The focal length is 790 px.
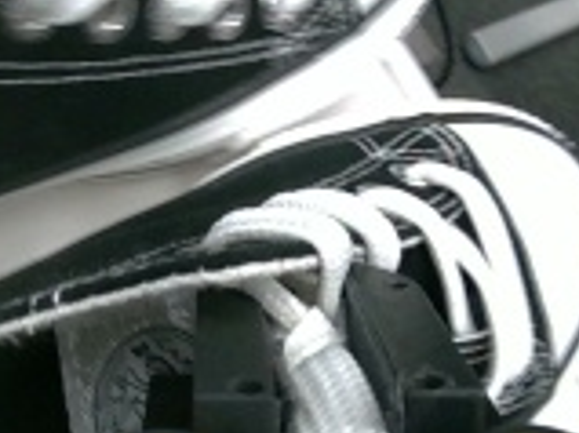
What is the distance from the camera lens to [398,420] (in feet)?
0.266

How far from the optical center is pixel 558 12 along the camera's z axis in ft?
5.491

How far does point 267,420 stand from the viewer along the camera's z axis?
7.9cm

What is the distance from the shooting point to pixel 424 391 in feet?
0.262
